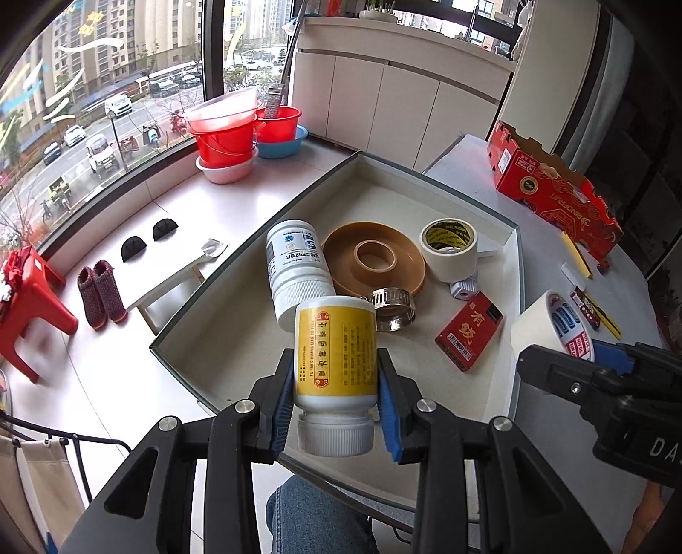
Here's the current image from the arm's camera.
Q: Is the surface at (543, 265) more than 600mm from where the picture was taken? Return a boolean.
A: false
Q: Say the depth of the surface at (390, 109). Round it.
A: about 107cm
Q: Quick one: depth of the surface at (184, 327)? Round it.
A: about 14cm
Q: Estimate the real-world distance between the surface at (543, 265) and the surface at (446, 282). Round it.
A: about 19cm
